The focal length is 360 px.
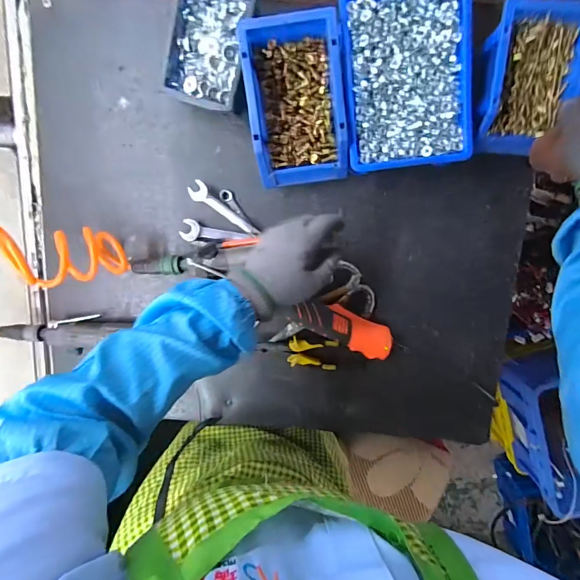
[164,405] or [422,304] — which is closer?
[164,405]

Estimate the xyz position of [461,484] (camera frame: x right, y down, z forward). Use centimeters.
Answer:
(72.5, 81.8, 146.6)

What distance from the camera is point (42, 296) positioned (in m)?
0.58

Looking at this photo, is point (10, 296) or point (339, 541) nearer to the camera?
point (339, 541)

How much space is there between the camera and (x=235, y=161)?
0.52 metres

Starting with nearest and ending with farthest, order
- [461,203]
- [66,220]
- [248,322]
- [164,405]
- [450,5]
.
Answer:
[164,405] < [248,322] < [450,5] < [461,203] < [66,220]

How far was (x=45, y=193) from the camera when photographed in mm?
547

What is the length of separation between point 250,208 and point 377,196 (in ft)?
0.60

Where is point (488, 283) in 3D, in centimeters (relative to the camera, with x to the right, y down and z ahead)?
(29.2, -0.9, 51.0)

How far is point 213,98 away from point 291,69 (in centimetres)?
10.5

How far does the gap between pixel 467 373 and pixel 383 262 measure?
0.691ft

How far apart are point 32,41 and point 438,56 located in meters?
0.54

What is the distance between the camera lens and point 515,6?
38.9 centimetres

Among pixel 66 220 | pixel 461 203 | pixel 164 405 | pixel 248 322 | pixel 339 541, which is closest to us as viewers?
pixel 339 541

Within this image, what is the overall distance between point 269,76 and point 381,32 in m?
0.14

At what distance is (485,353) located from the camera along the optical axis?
1.713 ft

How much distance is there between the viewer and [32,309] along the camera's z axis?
23.10 inches

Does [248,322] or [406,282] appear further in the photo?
[406,282]

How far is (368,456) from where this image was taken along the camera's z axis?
837 mm

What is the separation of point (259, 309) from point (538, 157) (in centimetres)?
40.1

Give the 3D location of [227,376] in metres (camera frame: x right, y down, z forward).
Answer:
(-0.098, 0.140, 0.587)

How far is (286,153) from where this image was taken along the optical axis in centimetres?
47.2

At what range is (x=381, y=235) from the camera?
51.9cm
